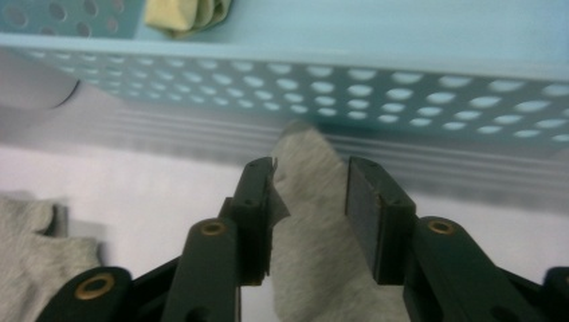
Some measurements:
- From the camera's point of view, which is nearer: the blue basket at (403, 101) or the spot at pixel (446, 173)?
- the blue basket at (403, 101)
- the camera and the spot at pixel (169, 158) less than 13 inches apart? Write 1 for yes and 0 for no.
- 1
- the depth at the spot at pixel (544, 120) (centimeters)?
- ~10.9 centimeters
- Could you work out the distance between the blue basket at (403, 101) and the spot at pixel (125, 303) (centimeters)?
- ~11.1 centimeters
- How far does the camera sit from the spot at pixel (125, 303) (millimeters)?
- ~51 millimeters
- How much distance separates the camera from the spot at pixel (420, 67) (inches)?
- ~3.4 inches
